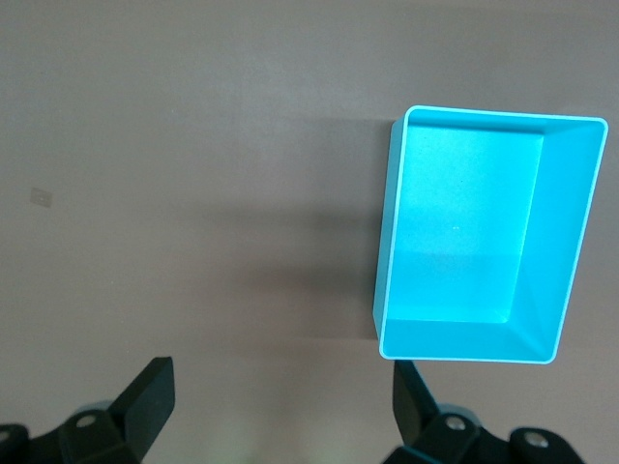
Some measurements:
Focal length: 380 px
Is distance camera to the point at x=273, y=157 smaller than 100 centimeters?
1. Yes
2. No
1

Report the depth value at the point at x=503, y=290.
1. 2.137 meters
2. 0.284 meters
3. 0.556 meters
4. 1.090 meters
3

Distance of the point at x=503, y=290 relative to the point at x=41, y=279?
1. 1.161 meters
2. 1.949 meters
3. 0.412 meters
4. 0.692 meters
4

